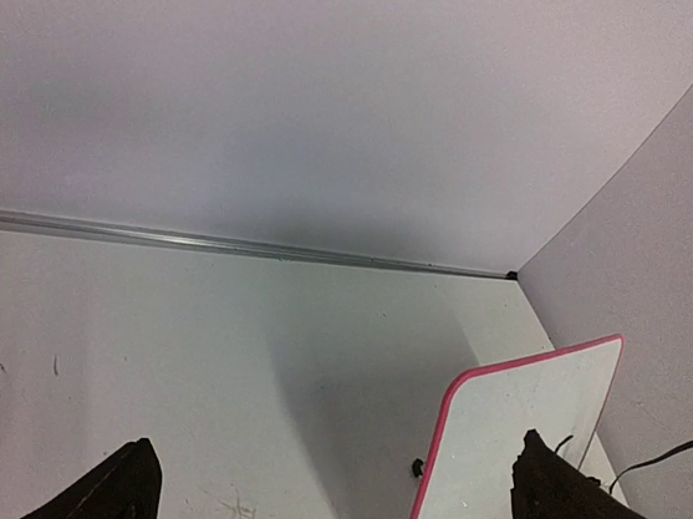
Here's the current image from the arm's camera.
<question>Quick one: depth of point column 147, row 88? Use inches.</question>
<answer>around 16.1 in</answer>
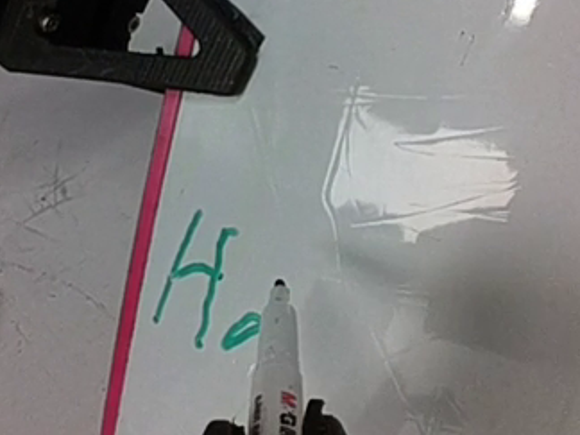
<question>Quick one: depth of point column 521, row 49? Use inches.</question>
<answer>around 5.7 in</answer>
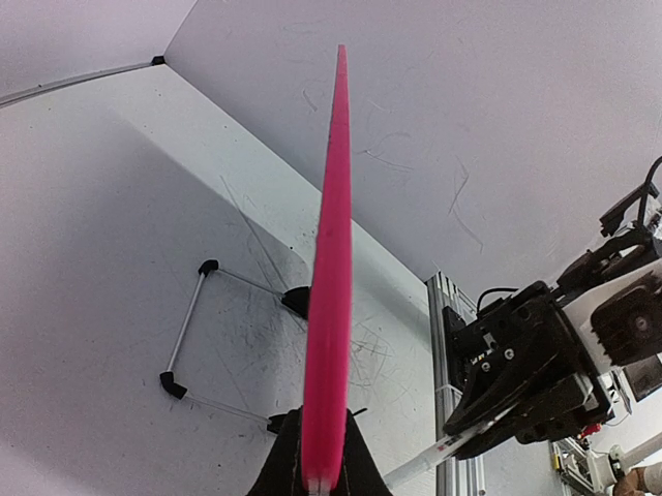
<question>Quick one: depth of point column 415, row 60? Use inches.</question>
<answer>around 21.5 in</answer>
